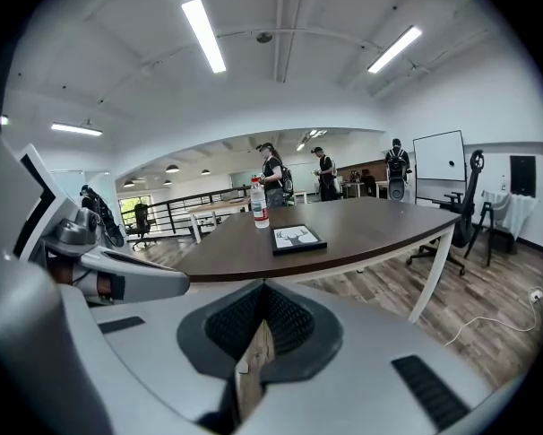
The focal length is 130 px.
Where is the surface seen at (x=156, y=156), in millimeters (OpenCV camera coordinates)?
(-2840, -1505, 2543)

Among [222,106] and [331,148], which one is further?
[331,148]

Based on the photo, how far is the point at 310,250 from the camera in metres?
0.359

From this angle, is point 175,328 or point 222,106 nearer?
point 175,328

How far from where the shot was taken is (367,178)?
133.03 inches

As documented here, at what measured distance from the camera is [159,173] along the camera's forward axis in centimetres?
436.8

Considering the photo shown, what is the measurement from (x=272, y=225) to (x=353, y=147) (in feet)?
15.571

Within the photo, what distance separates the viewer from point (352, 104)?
246.1 cm

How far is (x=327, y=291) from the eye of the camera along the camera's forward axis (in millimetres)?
1084

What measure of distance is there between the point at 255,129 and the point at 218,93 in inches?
50.03

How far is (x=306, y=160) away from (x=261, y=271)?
5365 mm

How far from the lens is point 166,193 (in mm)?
4641

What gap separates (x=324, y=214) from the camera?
0.671 meters

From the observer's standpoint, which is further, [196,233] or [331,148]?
[331,148]

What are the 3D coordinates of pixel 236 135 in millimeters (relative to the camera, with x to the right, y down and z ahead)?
(-753, -1757, 2591)

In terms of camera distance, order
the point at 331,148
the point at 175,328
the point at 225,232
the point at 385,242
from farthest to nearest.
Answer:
the point at 331,148, the point at 225,232, the point at 385,242, the point at 175,328

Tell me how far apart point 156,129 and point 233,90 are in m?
2.116

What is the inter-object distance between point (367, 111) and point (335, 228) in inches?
159.33

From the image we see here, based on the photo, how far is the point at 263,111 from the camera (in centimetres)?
248.1

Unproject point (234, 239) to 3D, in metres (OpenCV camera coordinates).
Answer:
(-0.143, 0.087, 0.507)

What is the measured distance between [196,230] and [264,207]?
76.68 inches

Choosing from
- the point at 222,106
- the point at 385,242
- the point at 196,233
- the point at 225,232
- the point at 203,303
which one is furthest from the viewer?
the point at 222,106

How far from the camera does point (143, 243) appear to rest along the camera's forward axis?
276.9 cm
